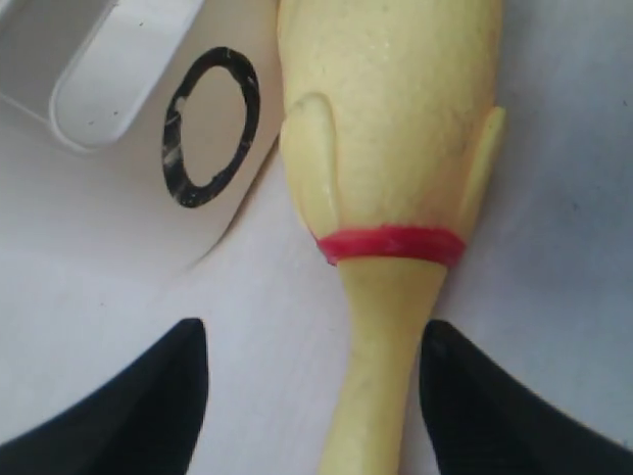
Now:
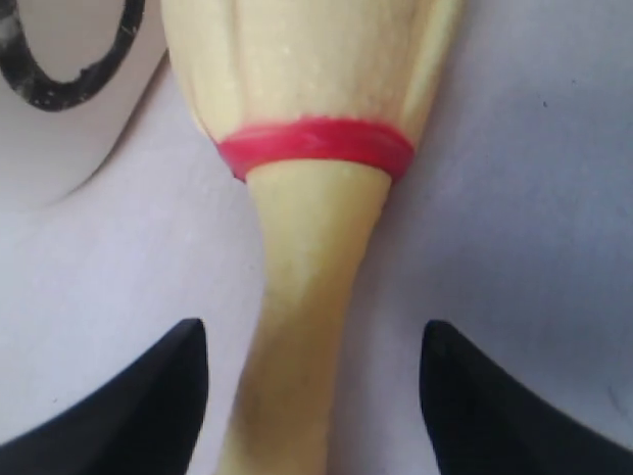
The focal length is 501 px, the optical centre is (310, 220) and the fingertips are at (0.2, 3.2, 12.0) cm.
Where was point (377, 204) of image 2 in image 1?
[436, 288]
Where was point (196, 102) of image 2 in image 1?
[303, 210]
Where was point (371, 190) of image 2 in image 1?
[431, 278]
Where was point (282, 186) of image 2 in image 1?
[365, 274]
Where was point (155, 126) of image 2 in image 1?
[260, 210]
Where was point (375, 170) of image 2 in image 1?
[435, 263]
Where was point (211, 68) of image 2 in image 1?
[317, 188]
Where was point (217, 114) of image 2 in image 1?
[319, 220]
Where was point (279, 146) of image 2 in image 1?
[364, 246]
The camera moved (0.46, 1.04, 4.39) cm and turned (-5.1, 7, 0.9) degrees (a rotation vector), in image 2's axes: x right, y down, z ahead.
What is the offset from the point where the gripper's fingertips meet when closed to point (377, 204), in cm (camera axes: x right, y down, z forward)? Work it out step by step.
Same point in image 1: (436, 288)
Lens distortion: small
Without the rotation = (436, 288) rotated by (5.1, -7, -0.9) degrees = (372, 240)
Parallax in y = 240 − 204 = 36 px
Pixels from centre = 240 − 220 = 20 px
Depth = (focal length × move down − pixels from centre × move ahead) ÷ parallax = (501 × 1.04 − 20 × 4.39) ÷ 36 = (521.04 − 87.8) ÷ 36 = 433.24 ÷ 36 = 12.0 cm
Right of the camera = (x − centre x) × depth ÷ focal length = (377 − 310) × 12.0 ÷ 501 = 1.6 cm
Down from the camera = (y − centre y) × depth ÷ focal length = (204 − 220) × 12.0 ÷ 501 = -0.4 cm
From the fingertips = (right, down, depth) − fingertips = (1.6, -0.4, 12.0) − (0.2, 3.2, 12.0) = (1.4, -3.6, 0.0) cm
If I closed now, would that point be between the fingertips? no
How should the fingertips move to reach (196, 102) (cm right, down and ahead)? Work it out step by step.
Same point in image 1: (303, 210)
Lens distortion: small
Without the rotation = (303, 210) rotated by (5.1, -7, -0.9) degrees = (241, 165)
Parallax in y = 165 − 102 = 63 px
Pixels from centre = 165 − 220 = -55 px
Depth = (focal length × move down − pixels from centre × move ahead) ÷ parallax = (501 × 1.04 − (-55) × 4.39) ÷ 63 = (521.04 − (-241.45)) ÷ 63 = 762.49 ÷ 63 = 12.1 cm
Right of the camera = (x − centre x) × depth ÷ focal length = (196 − 310) × 12.1 ÷ 501 = -2.8 cm
Down from the camera = (y − centre y) × depth ÷ focal length = (102 − 220) × 12.1 ÷ 501 = -2.8 cm
From the fingertips = (right, down, depth) − fingertips = (-2.8, -2.8, 12.1) − (0.2, 3.2, 12.0) = (-3.0, -6.0, 0.1) cm
If I closed now, would that point be between the fingertips? no
